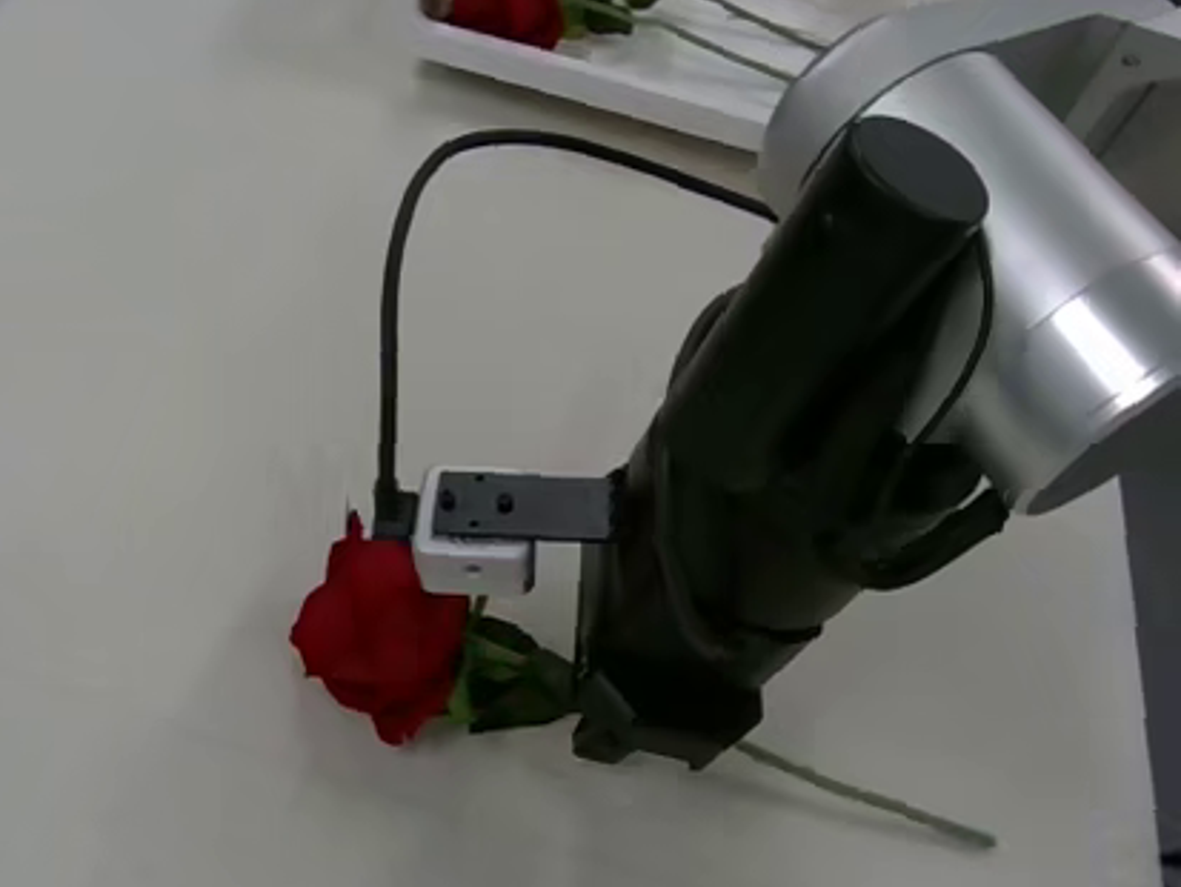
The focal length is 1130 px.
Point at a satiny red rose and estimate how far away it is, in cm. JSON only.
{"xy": [373, 633], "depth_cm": 42.4}
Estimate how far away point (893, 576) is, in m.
0.307
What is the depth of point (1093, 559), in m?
0.591
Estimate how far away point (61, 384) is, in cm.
53.1
